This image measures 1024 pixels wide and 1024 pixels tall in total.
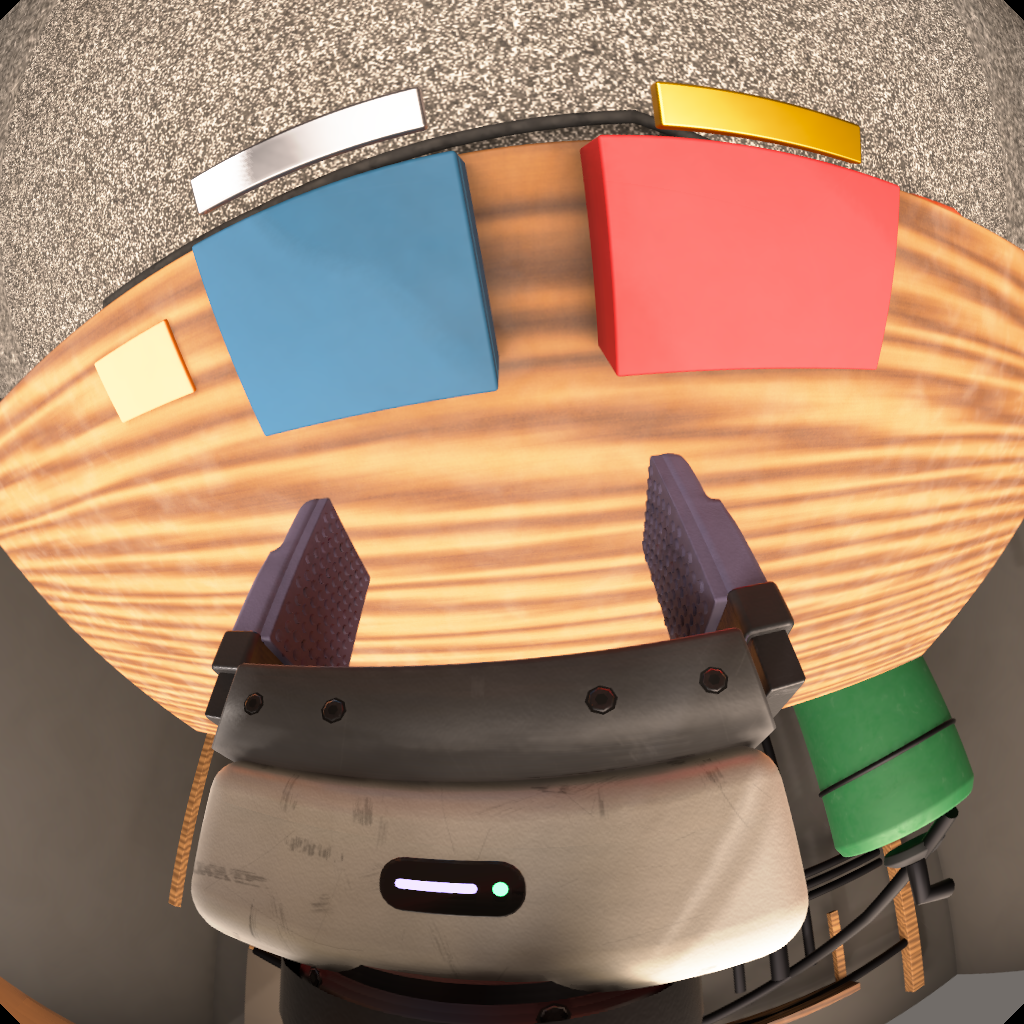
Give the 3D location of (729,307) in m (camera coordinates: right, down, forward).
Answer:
(0.108, -0.101, 0.177)

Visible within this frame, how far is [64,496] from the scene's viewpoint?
11.72 inches

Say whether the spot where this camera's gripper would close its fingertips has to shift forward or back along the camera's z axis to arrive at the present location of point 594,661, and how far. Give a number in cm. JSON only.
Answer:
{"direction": "back", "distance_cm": 6.8}

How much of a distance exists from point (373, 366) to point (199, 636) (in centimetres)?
50.8

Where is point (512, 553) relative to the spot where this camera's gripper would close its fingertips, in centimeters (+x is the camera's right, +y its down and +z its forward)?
(0.6, 3.1, 22.5)

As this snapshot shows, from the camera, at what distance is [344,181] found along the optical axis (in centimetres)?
13.7

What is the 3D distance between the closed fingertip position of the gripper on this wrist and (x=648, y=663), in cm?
7.7

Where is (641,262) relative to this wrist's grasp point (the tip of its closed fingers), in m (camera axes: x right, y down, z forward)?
(0.065, -0.117, 0.034)

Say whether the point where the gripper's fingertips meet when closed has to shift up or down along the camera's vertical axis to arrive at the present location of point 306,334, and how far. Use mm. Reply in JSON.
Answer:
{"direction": "up", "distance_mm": 92}

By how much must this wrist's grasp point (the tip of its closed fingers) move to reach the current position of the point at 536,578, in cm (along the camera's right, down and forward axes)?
(2.8, 5.5, 24.6)

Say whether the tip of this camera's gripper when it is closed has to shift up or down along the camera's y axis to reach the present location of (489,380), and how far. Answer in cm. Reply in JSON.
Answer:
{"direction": "up", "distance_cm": 6.9}

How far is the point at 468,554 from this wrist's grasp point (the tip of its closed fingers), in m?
0.229

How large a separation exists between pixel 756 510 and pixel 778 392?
0.372 feet

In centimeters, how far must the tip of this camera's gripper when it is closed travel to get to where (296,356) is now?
14.6

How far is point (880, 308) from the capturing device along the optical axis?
16.4cm

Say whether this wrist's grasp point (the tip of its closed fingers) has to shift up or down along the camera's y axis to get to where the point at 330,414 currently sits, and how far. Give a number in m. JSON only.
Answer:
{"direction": "up", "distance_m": 0.056}

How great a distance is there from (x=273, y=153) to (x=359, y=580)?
0.628 ft

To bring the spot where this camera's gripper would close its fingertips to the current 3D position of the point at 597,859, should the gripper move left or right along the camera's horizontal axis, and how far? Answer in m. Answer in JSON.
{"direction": "right", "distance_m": 0.017}

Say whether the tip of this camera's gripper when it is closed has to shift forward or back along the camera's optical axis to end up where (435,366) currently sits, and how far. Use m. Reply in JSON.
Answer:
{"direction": "forward", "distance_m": 0.068}

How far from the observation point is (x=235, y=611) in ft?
1.367
